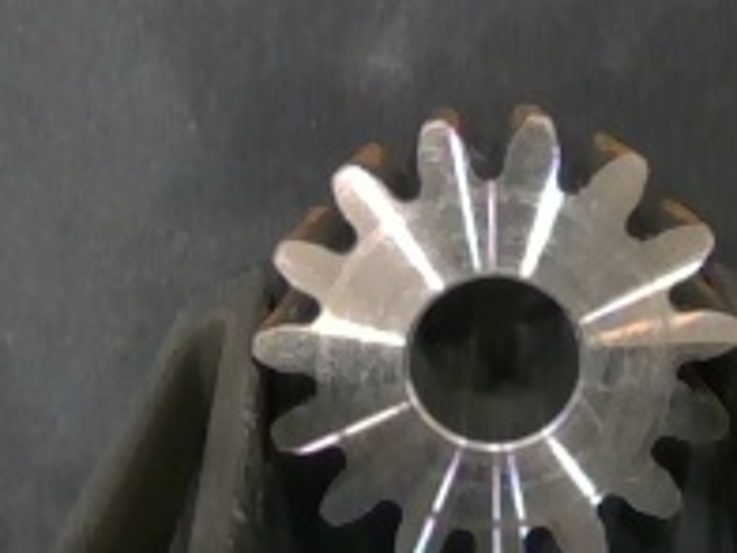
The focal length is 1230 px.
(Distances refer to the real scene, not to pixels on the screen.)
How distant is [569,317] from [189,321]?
35 mm

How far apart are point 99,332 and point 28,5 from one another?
0.115 feet

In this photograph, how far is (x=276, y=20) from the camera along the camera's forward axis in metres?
0.13

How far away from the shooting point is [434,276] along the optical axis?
4.23 inches

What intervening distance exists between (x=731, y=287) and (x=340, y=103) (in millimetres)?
43

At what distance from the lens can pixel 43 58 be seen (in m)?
0.13

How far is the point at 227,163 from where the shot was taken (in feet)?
0.42

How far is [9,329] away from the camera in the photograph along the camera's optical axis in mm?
135

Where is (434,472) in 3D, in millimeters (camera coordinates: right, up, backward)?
(6, -18, -110)

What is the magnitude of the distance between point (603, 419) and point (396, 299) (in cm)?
2.1

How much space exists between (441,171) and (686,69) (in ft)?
0.10

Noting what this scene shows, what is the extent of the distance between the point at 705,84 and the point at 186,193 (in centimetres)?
5.4

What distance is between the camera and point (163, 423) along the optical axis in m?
0.10

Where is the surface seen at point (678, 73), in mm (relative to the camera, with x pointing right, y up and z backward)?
(31, 20, -123)

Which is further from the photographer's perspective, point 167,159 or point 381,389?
point 167,159

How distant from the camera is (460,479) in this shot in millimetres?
110

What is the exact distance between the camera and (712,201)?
12.5cm

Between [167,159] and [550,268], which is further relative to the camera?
[167,159]

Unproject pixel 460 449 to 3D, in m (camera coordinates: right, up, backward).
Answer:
(0.008, -0.016, -0.110)

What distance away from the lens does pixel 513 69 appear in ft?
0.41
